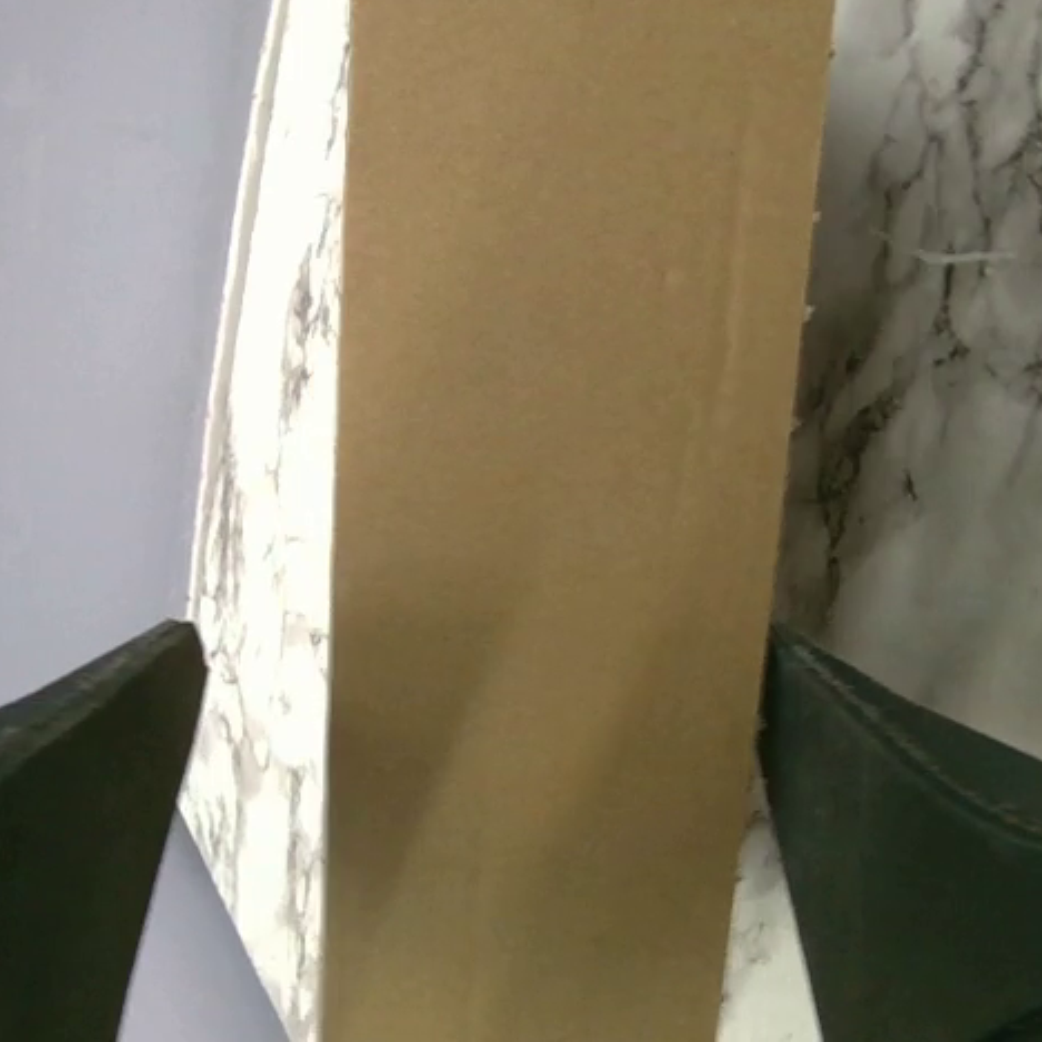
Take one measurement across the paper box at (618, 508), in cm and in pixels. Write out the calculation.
True size: about 5.9 cm
Edge pixels: (337, 499), (778, 514)
Size in the image = sqrt((778 - 337)^2 + (514 - 499)^2) = 441 px
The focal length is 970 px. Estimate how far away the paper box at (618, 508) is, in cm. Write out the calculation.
Depth = focal length * true size / size in the image = 970 * 5.9 / 441 = 13.0 cm
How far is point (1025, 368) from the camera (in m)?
0.22
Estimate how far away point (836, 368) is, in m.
0.26
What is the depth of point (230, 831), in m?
0.63
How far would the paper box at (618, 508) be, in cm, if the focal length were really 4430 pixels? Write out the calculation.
Depth = focal length * true size / size in the image = 4430 * 5.9 / 441 = 59.3 cm
